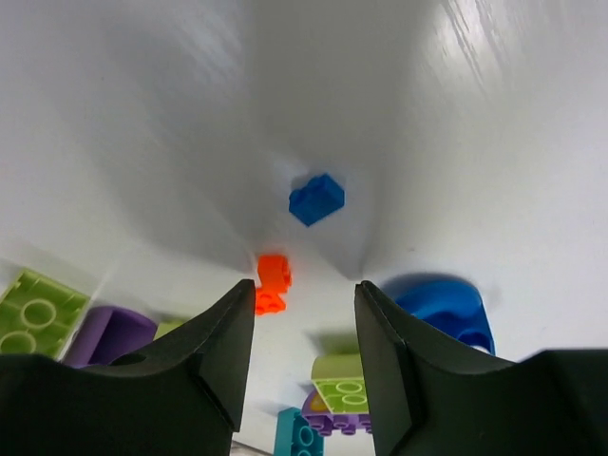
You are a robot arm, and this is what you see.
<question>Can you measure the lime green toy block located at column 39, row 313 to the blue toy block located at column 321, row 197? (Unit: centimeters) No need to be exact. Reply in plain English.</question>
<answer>The blue toy block located at column 321, row 197 lies at a distance from the lime green toy block located at column 39, row 313 of about 14 centimetres.</answer>
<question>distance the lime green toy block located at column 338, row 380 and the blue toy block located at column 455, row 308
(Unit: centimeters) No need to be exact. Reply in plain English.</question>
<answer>From the lime green toy block located at column 338, row 380 to the blue toy block located at column 455, row 308 it is 7 centimetres.</answer>
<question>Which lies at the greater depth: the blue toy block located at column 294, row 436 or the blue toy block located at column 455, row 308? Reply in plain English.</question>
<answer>Checking the blue toy block located at column 294, row 436 against the blue toy block located at column 455, row 308, the farther from the camera turns out to be the blue toy block located at column 294, row 436.</answer>
